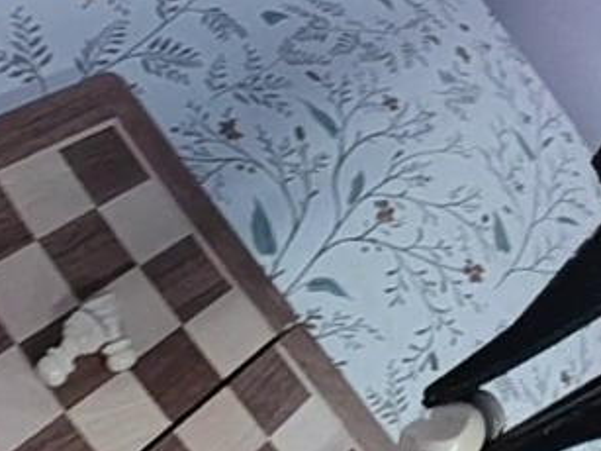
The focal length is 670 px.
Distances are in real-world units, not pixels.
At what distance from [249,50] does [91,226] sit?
0.176m

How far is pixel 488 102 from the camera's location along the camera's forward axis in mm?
521

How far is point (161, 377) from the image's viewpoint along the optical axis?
0.818 ft

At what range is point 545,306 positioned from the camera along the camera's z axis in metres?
0.153

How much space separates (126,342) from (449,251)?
0.783 feet

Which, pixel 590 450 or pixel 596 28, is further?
pixel 596 28

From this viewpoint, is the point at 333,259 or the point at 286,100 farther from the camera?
the point at 286,100

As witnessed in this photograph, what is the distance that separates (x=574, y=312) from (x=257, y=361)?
155mm

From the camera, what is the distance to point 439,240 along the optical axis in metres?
0.413

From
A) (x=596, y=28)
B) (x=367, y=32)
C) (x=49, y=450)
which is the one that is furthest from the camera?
(x=596, y=28)

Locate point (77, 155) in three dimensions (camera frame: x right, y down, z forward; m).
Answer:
(-0.094, -0.029, 0.270)

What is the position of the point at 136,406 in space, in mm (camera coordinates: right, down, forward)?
(-62, 67, 238)

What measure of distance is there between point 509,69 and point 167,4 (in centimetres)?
33.2

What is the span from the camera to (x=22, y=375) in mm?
220

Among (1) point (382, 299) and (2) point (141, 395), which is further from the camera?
(1) point (382, 299)

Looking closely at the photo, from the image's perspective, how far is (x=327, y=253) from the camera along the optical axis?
0.358m

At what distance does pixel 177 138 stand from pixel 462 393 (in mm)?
219

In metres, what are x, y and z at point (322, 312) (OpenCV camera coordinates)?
(0.011, 0.044, 0.339)

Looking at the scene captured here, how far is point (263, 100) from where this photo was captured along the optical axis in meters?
0.380

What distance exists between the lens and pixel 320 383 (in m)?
0.288

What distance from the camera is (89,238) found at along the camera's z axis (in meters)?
0.257

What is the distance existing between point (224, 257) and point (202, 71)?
0.126 meters

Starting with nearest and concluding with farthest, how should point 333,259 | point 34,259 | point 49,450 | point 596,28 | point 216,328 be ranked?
point 49,450
point 34,259
point 216,328
point 333,259
point 596,28
